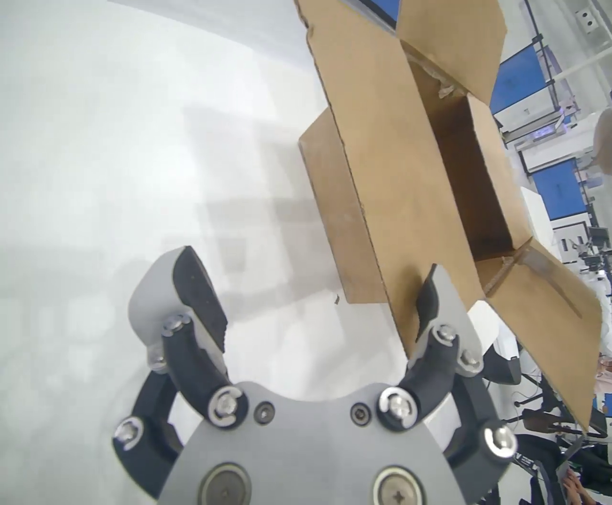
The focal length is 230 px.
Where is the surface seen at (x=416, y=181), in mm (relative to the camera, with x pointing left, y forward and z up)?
(-72, 157, 49)

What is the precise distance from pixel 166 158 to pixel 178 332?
20.4cm

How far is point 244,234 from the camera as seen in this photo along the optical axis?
0.24 meters

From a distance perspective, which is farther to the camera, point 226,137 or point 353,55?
point 226,137

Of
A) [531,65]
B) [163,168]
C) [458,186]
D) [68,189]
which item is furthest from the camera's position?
[531,65]

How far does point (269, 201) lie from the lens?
0.27 metres

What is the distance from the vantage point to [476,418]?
0.06 meters

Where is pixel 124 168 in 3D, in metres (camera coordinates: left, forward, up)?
(0.164, 0.190, 0.073)

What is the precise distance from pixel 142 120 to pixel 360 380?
0.38 m

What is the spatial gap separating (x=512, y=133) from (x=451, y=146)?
6088 millimetres

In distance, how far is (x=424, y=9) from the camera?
0.19m

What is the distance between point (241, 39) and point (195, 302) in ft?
5.17

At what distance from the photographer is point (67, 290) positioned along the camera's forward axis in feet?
0.51

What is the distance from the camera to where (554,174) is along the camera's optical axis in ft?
14.97

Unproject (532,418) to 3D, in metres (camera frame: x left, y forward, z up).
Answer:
(-1.978, 1.834, -1.501)

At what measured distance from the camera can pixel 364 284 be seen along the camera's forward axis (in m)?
0.27

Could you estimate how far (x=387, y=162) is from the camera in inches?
5.50

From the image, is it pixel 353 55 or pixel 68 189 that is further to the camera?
pixel 68 189

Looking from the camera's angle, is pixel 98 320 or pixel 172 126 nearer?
pixel 98 320

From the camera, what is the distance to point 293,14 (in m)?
1.45

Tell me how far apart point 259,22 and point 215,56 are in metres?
1.48

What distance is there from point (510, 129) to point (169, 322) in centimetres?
641.3

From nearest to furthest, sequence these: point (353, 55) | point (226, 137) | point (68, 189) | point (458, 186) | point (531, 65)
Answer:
point (353, 55), point (68, 189), point (226, 137), point (458, 186), point (531, 65)
